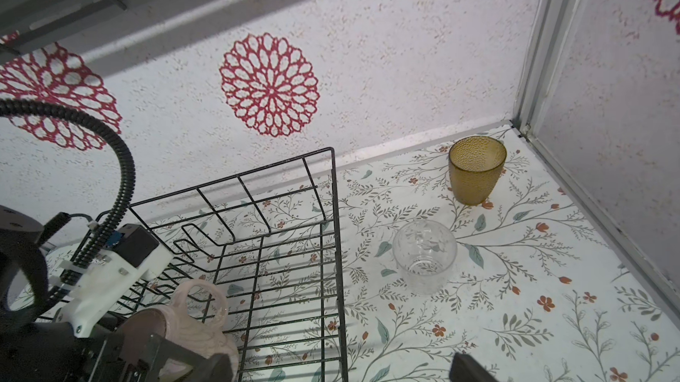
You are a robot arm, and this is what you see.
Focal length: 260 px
Input: If the next step is grabbing the amber tumbler, which way, left or right in the camera image, should the gripper head?
Output: right
Input: When laying out callouts, which side of the amber tumbler, left or right, is farther from the gripper?
Output: right
